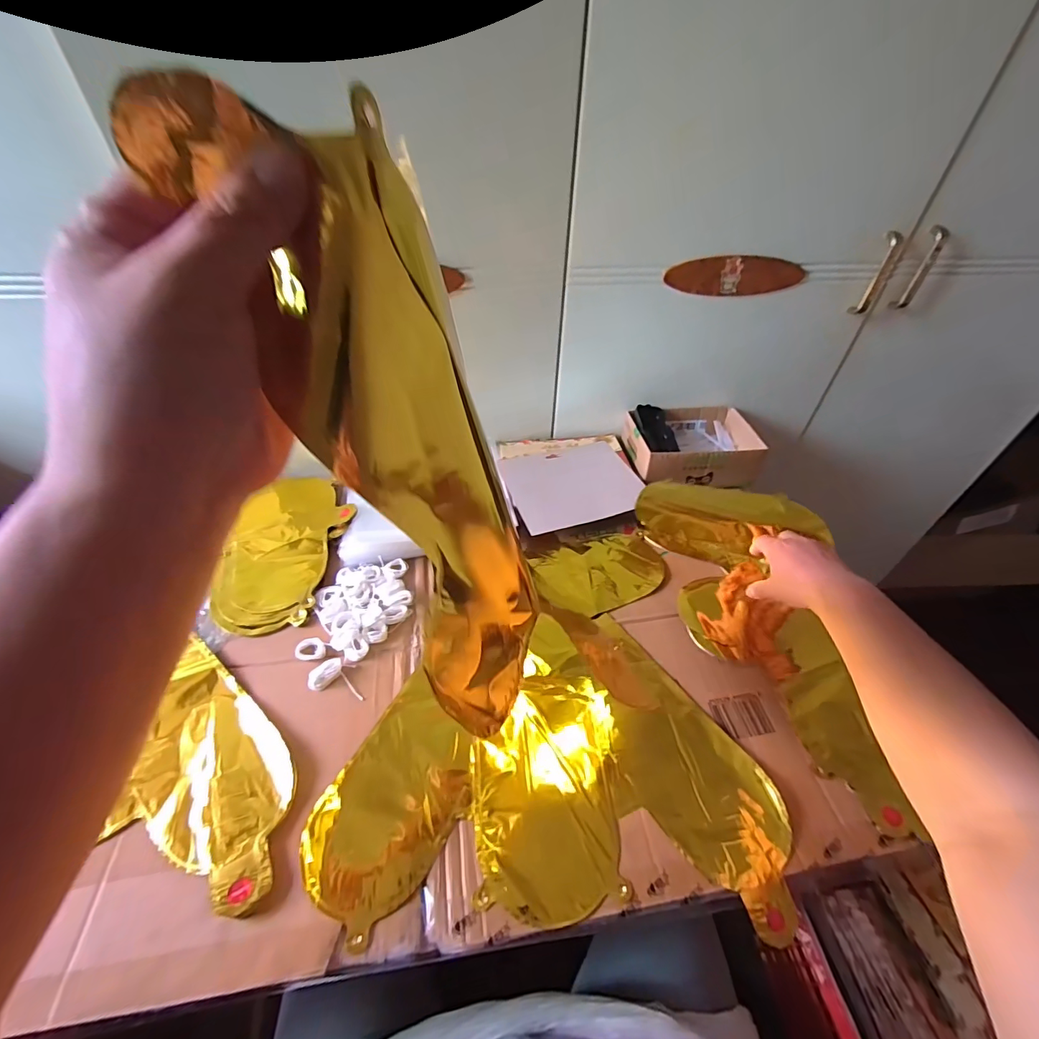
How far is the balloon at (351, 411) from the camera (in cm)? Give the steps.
Endpoints: (139, 69), (512, 710)
Real span ~ 33.8 cm
Span in the image = sqrt((512 - 139)**2 + (710 - 69)**2) = 742 px
Focal length ~ 450 px
Depth = focal length * real span / span in the image = 450 * 33.8 / 742 = 20.5 cm
